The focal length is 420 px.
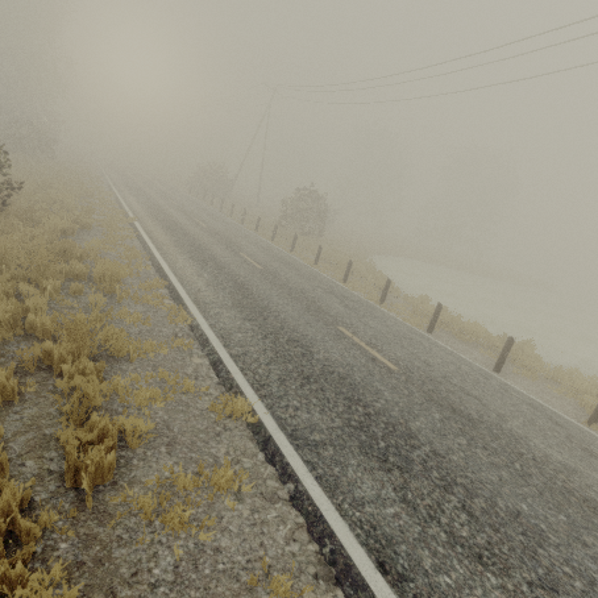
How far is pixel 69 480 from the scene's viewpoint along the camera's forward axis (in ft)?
12.5

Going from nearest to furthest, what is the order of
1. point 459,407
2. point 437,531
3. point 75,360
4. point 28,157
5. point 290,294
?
point 437,531 → point 75,360 → point 459,407 → point 290,294 → point 28,157

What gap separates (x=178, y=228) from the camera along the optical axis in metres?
18.5

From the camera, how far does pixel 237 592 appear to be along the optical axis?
338 cm

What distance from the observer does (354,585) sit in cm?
369

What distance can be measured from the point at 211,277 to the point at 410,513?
8819 mm

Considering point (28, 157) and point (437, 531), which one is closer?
point (437, 531)

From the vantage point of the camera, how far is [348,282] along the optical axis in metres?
18.0

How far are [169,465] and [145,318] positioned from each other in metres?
4.44

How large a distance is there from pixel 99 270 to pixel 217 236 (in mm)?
10520

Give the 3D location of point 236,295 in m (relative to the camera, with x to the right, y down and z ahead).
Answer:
(-1.67, -0.07, 10.93)

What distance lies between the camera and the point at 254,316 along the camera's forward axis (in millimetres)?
9698

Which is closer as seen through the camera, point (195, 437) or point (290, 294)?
point (195, 437)

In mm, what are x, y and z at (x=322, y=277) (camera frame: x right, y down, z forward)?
(868, -843, 17095)

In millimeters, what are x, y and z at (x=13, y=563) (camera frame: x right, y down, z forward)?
(-2108, 1951, 2890)

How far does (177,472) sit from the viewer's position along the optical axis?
177 inches

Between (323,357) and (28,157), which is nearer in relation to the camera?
(323,357)

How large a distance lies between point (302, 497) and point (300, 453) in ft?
2.29

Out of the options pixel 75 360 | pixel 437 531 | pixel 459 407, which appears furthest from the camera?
pixel 459 407

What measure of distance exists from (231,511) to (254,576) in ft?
2.40

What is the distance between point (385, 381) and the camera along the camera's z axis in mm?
8057
